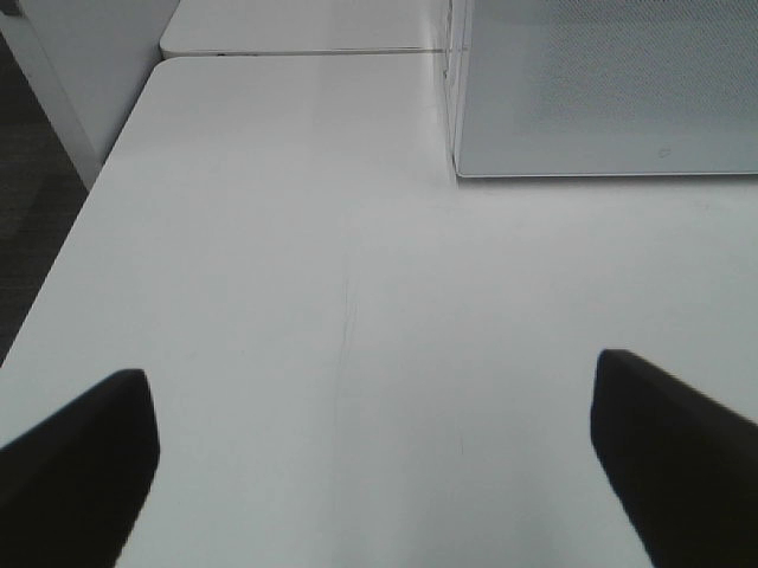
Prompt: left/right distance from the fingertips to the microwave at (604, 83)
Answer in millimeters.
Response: Right 184 millimeters.

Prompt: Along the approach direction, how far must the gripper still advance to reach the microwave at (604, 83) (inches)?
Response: Approx. 15 inches.

